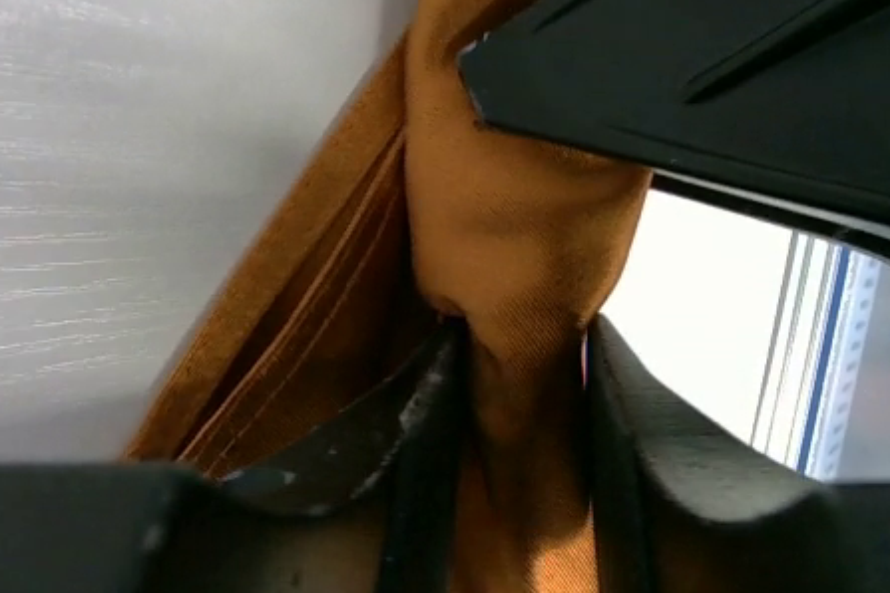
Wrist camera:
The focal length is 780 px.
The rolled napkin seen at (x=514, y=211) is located 34 millimeters from the end effector's fingertips.
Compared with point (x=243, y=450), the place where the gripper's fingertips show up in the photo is higher.
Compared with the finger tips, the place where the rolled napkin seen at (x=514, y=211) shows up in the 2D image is higher.
